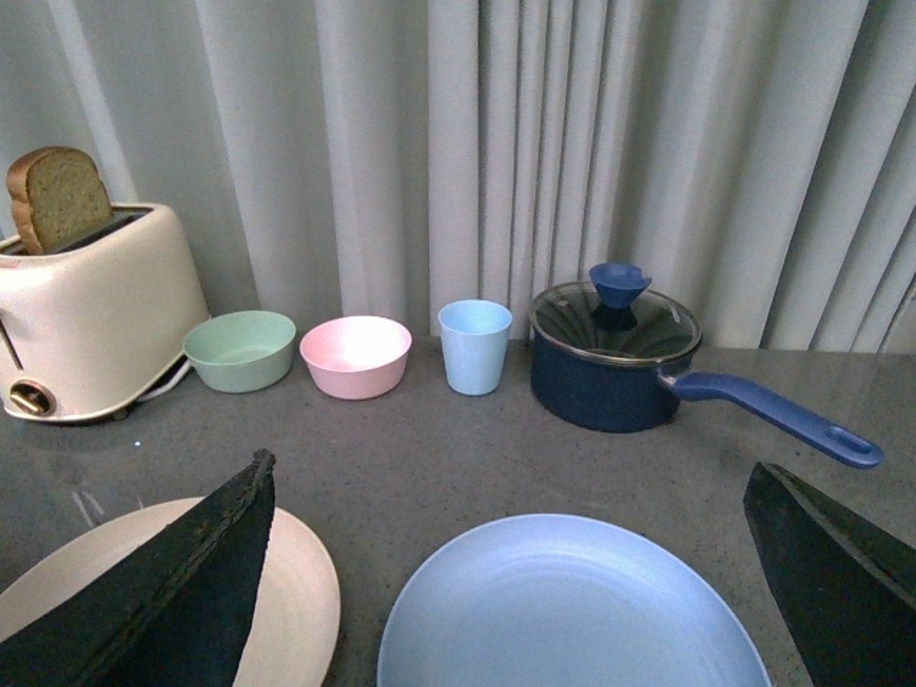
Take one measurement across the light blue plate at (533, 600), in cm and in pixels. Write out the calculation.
Physical size ≈ 20.7 cm
Edge pixels: (397, 600), (722, 600)
Size in the image = 722 − 397 = 325 px
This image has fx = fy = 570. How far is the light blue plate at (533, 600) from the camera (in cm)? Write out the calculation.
Distance = focal length × physical size ÷ size in the image = 570 × 20.7 ÷ 325 = 36.3 cm
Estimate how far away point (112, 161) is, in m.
0.614
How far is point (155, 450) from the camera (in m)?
0.520
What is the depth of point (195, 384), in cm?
60.9
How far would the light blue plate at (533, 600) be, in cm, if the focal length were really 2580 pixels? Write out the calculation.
Distance = focal length × physical size ÷ size in the image = 2580 × 20.7 ÷ 325 = 164.3 cm
